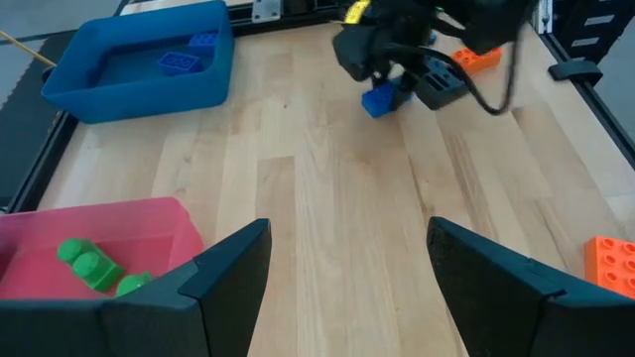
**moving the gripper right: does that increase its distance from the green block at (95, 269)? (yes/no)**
Yes

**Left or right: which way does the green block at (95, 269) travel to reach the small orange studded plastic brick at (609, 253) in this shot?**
Right

